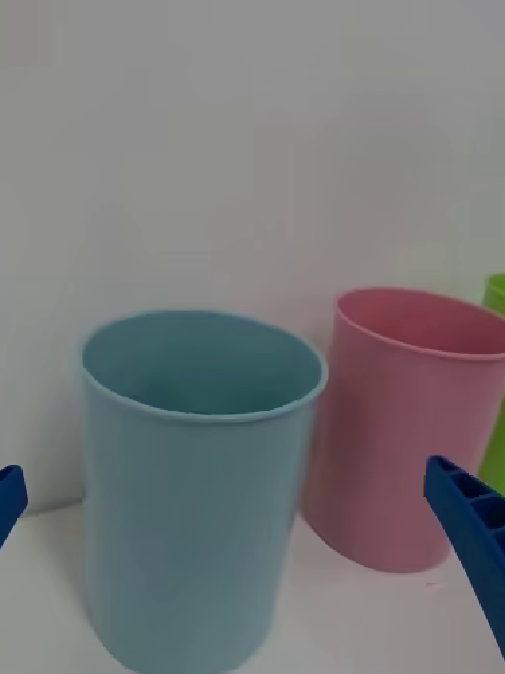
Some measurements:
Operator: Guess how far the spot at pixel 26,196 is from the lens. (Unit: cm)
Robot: 40.1
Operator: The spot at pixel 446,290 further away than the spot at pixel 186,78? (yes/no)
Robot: Yes.
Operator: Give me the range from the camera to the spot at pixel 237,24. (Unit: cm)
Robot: 42.4
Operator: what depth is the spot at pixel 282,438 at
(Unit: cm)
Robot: 31.1
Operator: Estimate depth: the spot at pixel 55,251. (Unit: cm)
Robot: 42.6
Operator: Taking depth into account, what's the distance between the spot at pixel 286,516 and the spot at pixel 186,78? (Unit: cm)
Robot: 34.6
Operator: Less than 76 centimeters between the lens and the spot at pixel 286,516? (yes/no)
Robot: Yes.
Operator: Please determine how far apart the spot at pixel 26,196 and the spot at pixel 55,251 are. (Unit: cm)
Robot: 4.9
